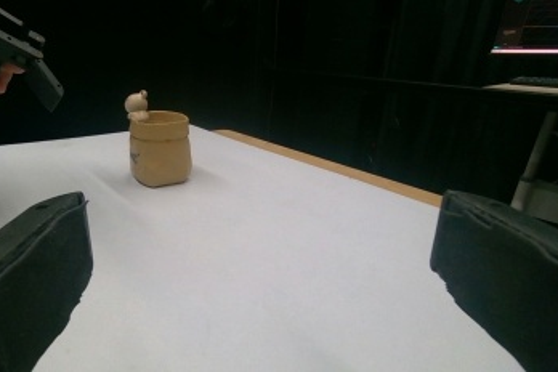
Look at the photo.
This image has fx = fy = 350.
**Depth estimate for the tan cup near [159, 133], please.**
Roughly 38.8 cm.

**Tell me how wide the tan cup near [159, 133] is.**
About 6.9 cm, judging by the image.

